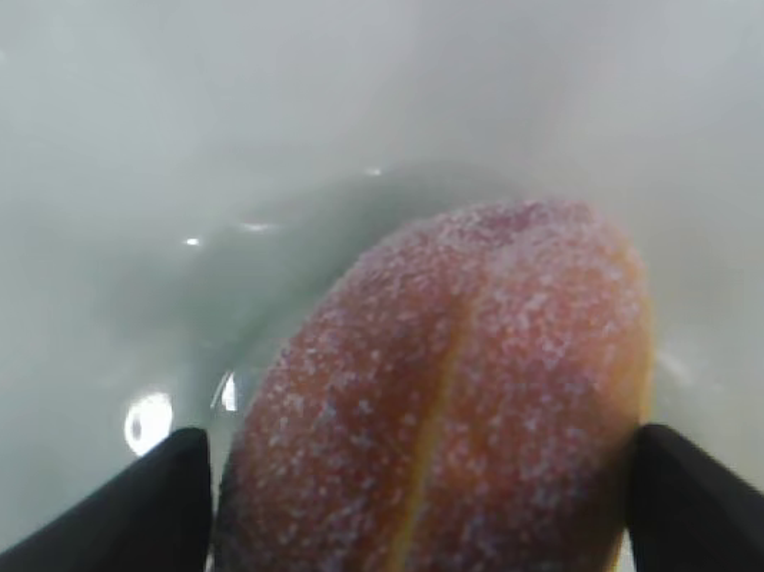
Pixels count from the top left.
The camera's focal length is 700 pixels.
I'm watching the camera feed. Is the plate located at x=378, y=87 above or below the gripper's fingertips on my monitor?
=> above
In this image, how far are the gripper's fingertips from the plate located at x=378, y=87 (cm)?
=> 7.2 centimetres
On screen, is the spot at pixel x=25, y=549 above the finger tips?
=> no
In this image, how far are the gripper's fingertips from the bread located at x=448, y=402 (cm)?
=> 3.3 centimetres
